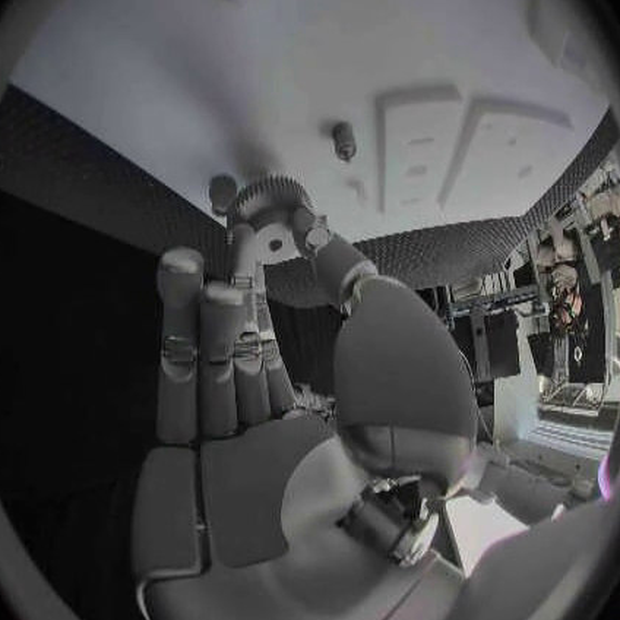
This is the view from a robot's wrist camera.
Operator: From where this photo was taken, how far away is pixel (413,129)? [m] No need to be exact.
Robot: roughly 0.10 m
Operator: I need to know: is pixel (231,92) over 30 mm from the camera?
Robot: yes
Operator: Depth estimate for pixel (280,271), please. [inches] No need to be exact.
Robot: roughly 14 in
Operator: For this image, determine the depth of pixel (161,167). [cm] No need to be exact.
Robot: roughly 10 cm
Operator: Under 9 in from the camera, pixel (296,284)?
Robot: no
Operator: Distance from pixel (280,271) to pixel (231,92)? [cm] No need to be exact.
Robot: roughly 27 cm
